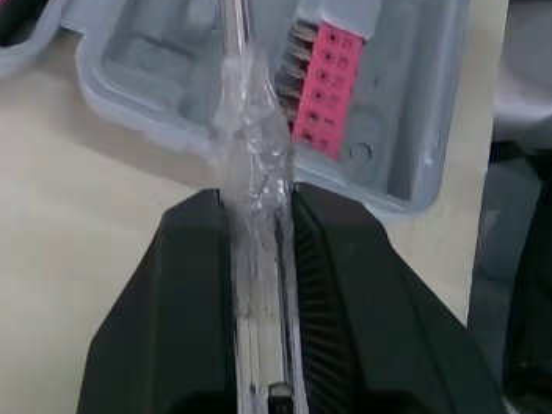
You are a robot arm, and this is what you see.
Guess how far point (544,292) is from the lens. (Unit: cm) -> 31.6 centimeters
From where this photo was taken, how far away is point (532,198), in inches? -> 14.4 inches
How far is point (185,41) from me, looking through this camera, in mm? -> 192 millimeters
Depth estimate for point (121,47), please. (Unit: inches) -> 7.1 inches
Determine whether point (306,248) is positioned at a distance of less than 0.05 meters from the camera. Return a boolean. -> false
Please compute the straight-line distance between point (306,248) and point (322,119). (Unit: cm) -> 11.9 centimeters
